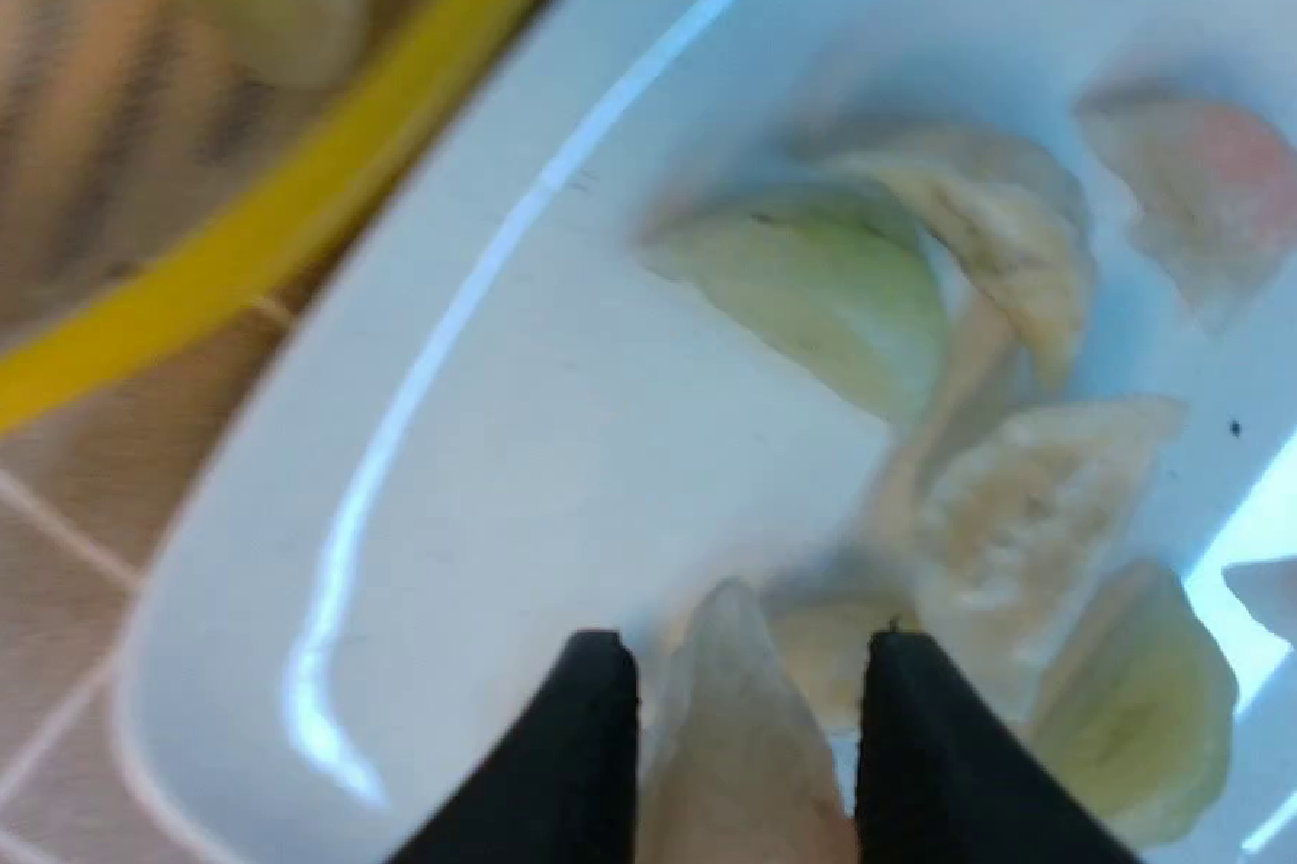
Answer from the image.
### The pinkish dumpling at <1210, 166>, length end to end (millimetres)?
40 millimetres end to end.

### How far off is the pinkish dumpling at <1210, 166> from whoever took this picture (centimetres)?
About 22.7 centimetres from the camera.

